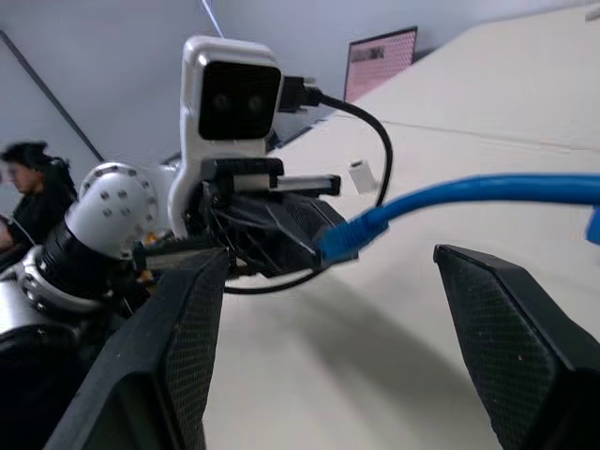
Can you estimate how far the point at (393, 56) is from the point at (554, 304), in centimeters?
104.7 cm.

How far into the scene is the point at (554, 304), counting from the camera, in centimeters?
6.6 cm.

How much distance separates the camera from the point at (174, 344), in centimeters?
6.1 cm.

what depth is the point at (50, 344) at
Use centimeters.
26.5 cm.

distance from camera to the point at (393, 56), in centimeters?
97.9 cm.

